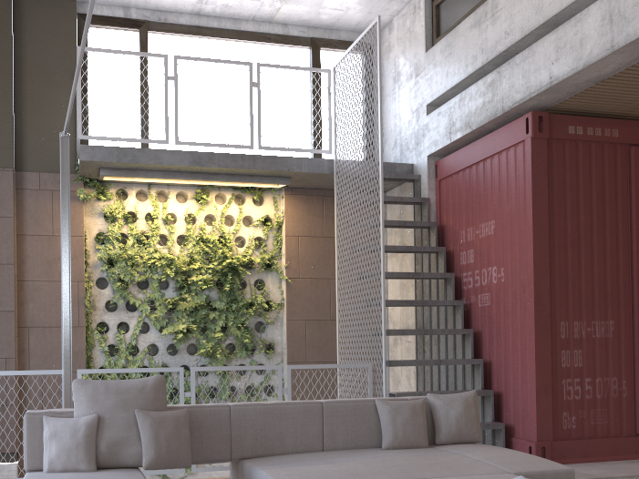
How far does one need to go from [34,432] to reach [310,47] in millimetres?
6771

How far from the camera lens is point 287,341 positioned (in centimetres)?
939

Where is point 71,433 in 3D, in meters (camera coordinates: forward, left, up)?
(4.50, 1.43, -1.11)

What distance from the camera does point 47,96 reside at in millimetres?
9040

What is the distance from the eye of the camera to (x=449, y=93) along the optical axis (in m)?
8.65

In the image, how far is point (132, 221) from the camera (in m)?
9.20

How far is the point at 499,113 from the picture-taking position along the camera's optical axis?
24.6ft

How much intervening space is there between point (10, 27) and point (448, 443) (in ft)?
21.7

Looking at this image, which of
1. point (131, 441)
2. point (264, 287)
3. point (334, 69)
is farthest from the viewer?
point (264, 287)

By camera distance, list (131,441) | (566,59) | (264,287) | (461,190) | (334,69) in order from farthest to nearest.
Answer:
(264,287) > (334,69) > (461,190) > (566,59) > (131,441)

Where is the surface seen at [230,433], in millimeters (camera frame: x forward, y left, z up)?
(4974, 569, -1234)

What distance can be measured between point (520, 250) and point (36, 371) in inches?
172

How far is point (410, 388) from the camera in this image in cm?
912

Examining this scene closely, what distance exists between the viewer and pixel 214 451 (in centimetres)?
493

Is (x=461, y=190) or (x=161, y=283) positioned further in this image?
(x=161, y=283)

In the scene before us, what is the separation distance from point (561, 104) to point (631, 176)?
977mm

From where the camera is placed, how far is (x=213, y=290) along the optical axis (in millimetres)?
9399

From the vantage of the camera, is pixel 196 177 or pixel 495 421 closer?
pixel 495 421

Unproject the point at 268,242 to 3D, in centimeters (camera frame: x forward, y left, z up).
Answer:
(968, 61, -5)

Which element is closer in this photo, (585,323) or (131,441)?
(131,441)

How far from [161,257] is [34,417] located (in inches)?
184

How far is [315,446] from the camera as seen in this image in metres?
5.13

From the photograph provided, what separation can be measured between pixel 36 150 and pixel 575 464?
253 inches
